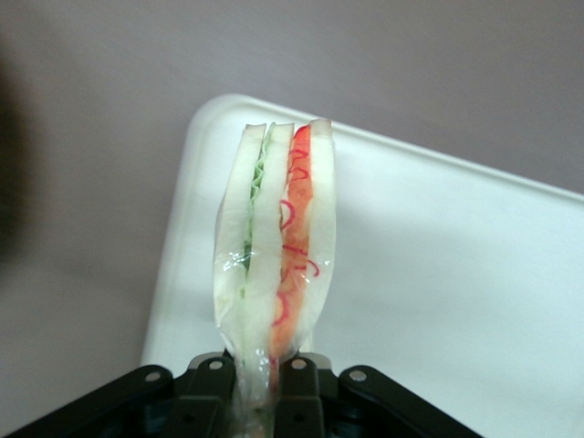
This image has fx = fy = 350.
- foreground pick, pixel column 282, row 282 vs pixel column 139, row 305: Pixel column 282, row 282.
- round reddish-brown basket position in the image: No round reddish-brown basket in view.
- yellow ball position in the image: Not visible.
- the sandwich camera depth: 14 cm.
